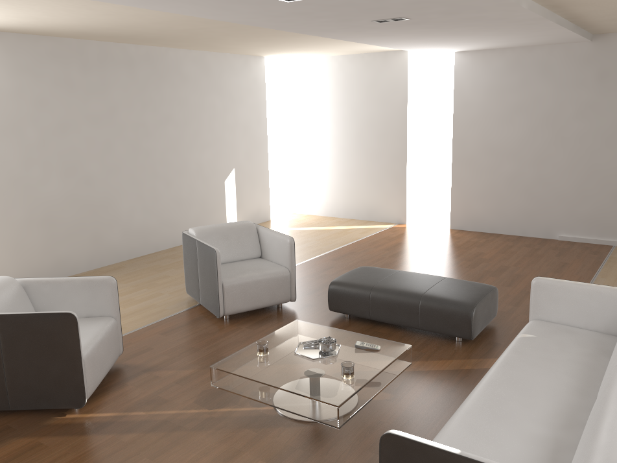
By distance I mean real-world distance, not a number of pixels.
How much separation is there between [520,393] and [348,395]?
2.83ft

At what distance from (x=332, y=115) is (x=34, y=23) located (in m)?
4.98

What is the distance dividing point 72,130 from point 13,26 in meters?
1.32

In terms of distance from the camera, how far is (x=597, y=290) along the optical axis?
142 inches

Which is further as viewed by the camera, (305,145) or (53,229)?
(305,145)

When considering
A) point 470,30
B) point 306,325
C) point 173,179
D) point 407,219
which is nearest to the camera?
point 306,325

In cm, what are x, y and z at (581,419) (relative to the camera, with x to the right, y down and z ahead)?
(125, 86, 264)

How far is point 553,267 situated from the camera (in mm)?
6373

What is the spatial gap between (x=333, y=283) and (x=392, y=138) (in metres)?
4.33

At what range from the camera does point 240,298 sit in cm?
496

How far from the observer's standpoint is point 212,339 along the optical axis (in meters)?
4.60

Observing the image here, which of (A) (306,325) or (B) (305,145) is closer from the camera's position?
(A) (306,325)

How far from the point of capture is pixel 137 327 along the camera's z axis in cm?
489

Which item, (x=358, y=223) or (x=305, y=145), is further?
(x=305, y=145)

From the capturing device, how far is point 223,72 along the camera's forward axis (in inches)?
322

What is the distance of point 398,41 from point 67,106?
3754mm

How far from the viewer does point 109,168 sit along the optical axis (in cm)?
678

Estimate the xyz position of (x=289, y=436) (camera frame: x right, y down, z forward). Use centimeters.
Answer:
(-11, 114, 322)

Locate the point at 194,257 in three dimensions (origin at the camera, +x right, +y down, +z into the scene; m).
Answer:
(-1.04, 0.23, 5.24)

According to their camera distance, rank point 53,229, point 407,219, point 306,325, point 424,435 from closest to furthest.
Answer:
point 424,435, point 306,325, point 53,229, point 407,219

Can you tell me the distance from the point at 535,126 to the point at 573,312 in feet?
14.7

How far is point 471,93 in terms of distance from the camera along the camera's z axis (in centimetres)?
793

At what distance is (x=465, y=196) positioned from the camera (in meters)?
8.25
